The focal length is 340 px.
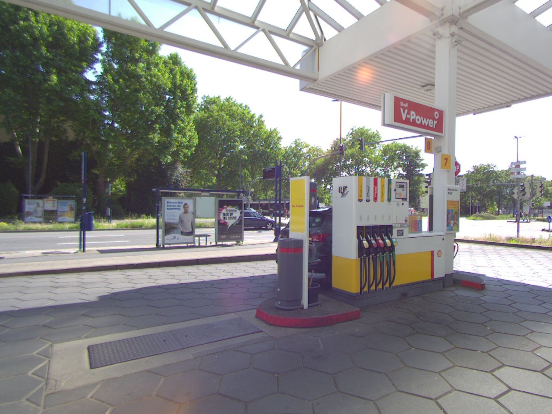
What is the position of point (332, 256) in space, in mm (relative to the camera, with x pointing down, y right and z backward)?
(753, 888, -5333)

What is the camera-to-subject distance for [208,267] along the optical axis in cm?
884

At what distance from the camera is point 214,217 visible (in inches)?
589

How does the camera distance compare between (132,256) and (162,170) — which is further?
(162,170)

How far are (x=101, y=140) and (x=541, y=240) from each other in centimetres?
3786

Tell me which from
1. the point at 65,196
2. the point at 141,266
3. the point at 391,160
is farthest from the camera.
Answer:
the point at 391,160

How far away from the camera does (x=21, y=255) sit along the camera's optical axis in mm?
10966

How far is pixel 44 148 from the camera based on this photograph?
3640cm

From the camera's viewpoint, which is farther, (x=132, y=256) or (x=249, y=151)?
(x=249, y=151)

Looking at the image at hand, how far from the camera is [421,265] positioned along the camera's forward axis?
5.87 meters

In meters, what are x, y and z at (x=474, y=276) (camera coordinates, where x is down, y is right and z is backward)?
(1.34, 3.97, -6.59)

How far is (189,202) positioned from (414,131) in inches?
405

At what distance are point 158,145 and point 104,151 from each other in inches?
210

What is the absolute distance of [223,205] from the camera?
1518cm

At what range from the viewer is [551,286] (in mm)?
6328

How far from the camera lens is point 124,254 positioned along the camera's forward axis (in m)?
11.1

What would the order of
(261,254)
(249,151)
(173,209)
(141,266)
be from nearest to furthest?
(141,266), (261,254), (173,209), (249,151)

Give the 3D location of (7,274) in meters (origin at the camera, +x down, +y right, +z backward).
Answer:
(1.36, -5.65, -7.45)

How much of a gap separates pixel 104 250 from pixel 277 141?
51.7 meters

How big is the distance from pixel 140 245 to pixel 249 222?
12078 mm

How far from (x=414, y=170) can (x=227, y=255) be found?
64957 millimetres

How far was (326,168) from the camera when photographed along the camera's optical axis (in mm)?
74621

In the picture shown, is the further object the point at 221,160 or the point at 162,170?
the point at 221,160
